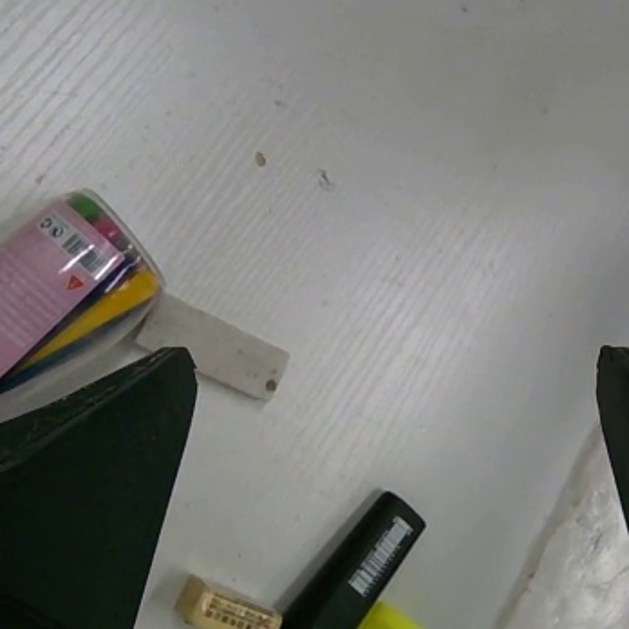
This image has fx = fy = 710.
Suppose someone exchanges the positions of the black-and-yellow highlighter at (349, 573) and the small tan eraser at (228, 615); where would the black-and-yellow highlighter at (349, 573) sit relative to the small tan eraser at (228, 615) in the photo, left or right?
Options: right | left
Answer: left
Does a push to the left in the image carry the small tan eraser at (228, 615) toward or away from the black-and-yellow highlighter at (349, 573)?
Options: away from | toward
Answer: away from
